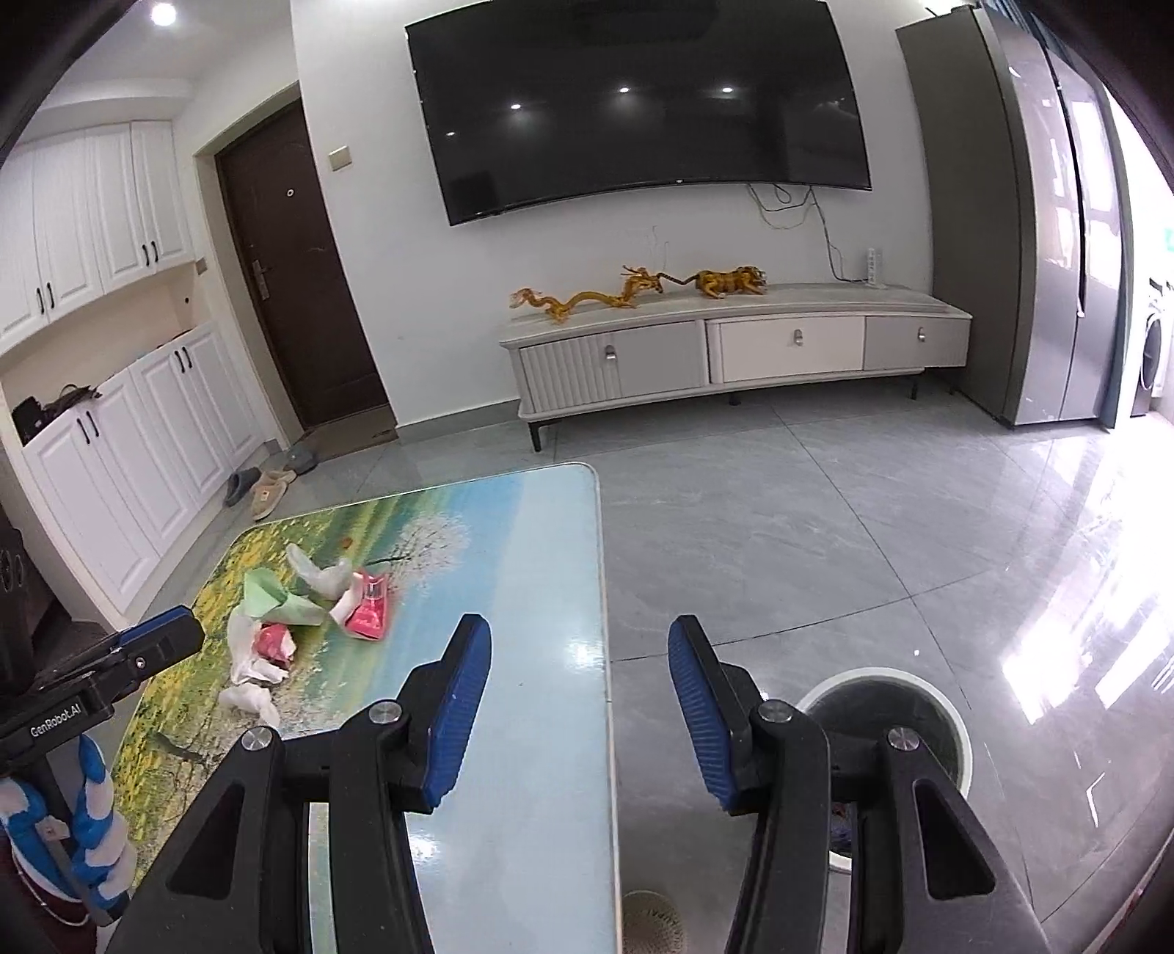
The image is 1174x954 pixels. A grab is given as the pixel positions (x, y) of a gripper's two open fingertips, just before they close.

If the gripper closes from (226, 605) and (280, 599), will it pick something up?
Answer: Yes

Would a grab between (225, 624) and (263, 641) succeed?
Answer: Yes

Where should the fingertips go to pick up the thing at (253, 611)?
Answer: [[246, 726], [293, 667]]

